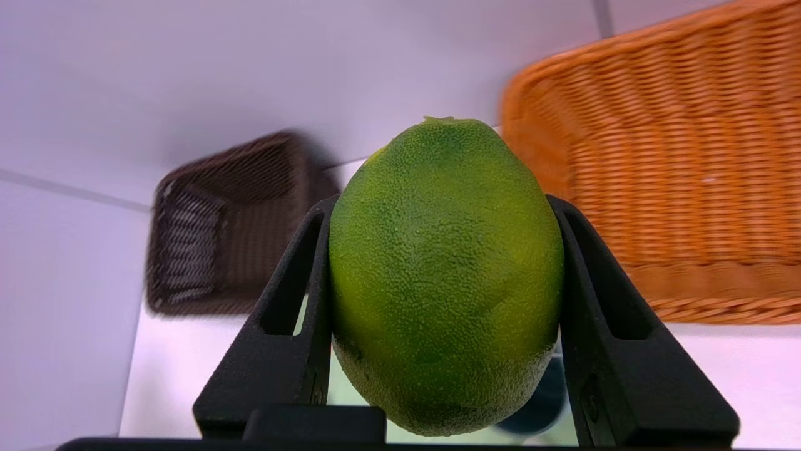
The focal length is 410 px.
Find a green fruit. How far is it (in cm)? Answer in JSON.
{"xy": [446, 254], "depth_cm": 8.4}
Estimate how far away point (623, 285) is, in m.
0.090
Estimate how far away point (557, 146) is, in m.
0.360
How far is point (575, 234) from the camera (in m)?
0.106
